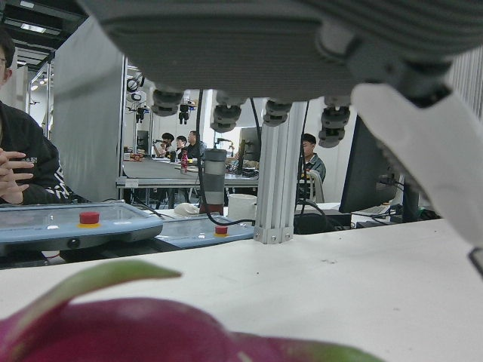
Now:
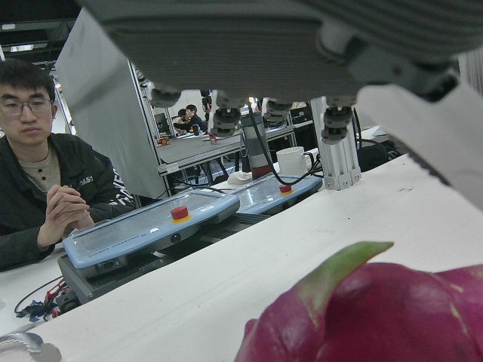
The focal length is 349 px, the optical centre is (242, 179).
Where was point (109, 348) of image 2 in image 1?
out of view
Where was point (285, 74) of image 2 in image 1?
on the gripper
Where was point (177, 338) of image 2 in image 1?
out of view
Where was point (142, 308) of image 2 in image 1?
out of view
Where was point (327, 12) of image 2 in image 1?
on the gripper
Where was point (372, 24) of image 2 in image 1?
on the gripper
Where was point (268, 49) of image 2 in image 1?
on the gripper
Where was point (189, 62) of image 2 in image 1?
on the gripper
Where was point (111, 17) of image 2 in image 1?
on the gripper
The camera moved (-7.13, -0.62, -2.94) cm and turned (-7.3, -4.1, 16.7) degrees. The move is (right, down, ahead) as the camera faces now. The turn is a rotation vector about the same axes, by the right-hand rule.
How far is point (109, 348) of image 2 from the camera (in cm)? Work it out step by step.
In image 1: out of view, so can't triangulate
Estimated depth: about 32.3 cm
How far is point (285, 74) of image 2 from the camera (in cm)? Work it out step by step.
In image 1: it moves with the camera, so can't triangulate
Estimated depth: about 8.9 cm
